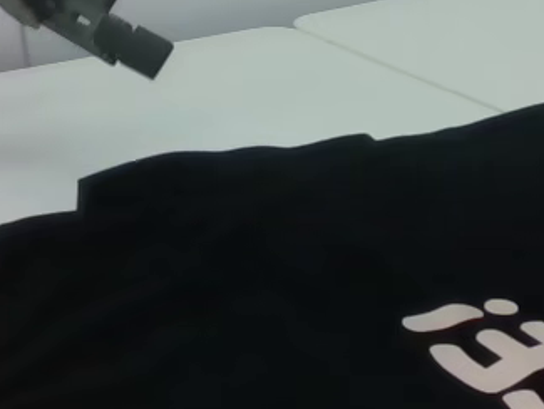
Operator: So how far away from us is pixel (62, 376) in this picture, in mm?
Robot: about 402 millimetres
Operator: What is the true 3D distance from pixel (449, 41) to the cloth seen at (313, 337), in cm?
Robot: about 45.2 centimetres
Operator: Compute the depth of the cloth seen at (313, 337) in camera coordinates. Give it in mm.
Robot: about 419 millimetres
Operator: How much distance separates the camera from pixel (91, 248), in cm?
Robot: about 49.7 centimetres
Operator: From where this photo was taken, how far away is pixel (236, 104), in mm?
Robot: about 696 millimetres
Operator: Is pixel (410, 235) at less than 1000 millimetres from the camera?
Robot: yes
